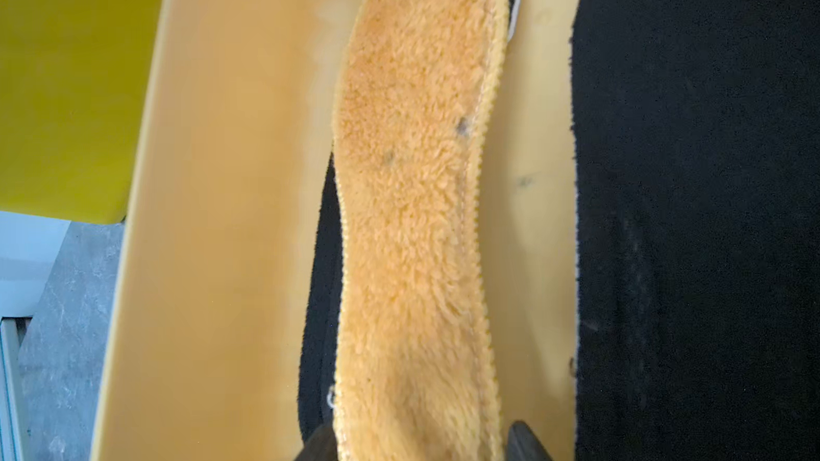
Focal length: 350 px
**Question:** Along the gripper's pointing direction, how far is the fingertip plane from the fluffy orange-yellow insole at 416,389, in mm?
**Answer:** 12 millimeters

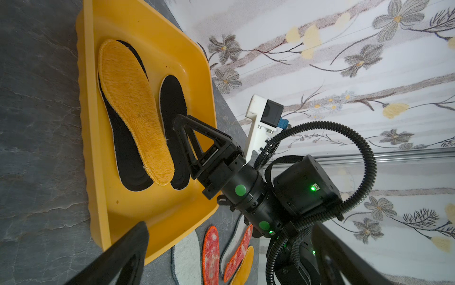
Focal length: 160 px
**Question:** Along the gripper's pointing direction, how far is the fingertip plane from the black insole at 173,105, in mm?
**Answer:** 277 millimeters

